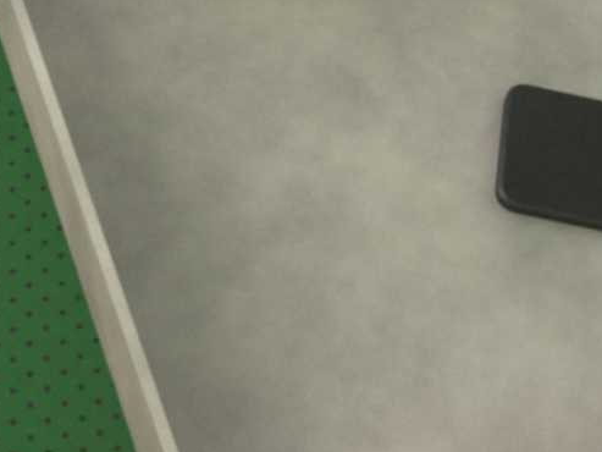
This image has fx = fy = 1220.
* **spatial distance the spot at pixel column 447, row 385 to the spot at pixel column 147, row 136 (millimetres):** 177
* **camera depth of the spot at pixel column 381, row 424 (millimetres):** 506
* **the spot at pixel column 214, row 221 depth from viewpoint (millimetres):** 543
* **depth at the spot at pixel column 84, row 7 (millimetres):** 592
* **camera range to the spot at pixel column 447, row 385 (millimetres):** 519
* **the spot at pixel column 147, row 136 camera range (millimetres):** 560
